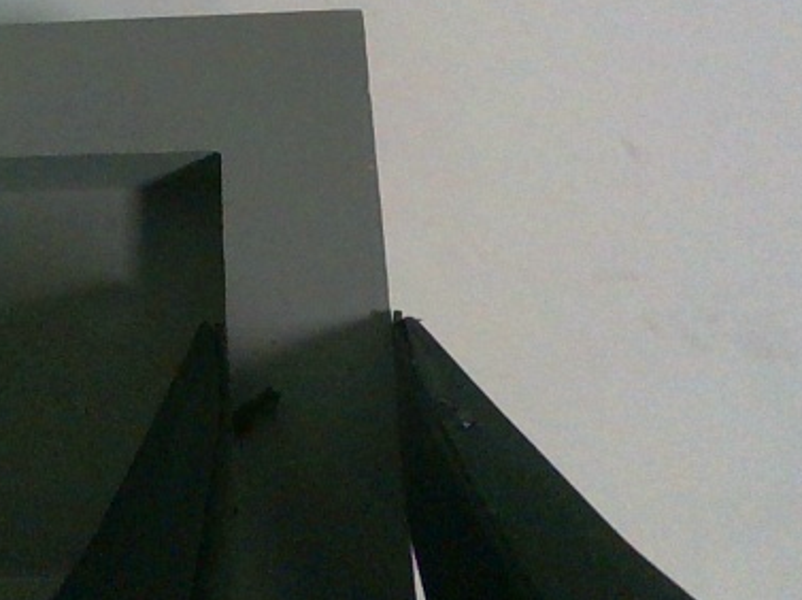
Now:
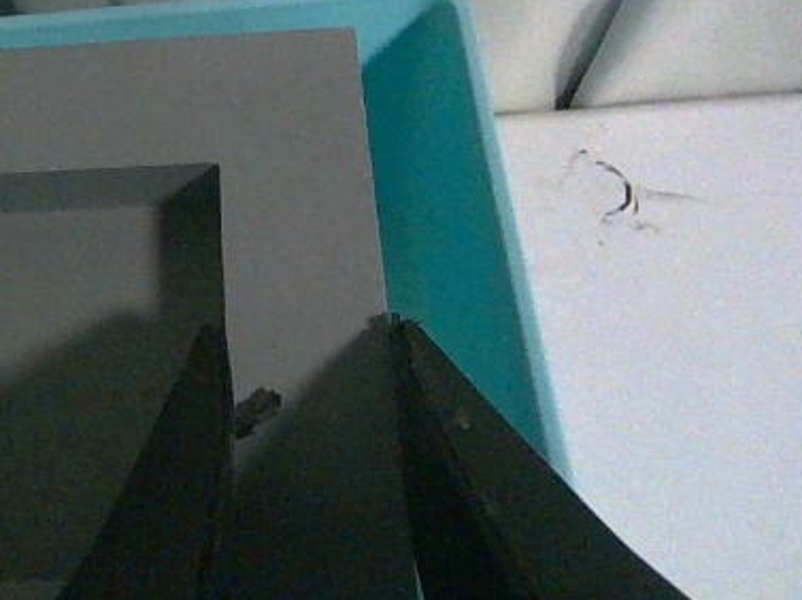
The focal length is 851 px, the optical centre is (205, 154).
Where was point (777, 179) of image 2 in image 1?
out of view
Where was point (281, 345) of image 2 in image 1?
moved
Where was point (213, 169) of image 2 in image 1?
moved
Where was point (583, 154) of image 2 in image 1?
out of view
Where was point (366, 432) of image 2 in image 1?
on the gripper
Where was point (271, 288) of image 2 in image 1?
moved
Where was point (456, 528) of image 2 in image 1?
on the gripper
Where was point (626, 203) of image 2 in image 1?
out of view
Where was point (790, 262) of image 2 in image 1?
out of view
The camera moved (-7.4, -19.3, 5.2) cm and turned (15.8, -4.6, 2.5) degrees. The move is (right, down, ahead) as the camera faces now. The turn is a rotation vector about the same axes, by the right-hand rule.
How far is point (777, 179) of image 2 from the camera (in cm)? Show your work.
Same point in image 1: out of view, so can't triangulate
Depth ≈ 29.7 cm
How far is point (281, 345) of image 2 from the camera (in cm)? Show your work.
Same point in image 1: it moved, so can't triangulate
Depth ≈ 9.3 cm
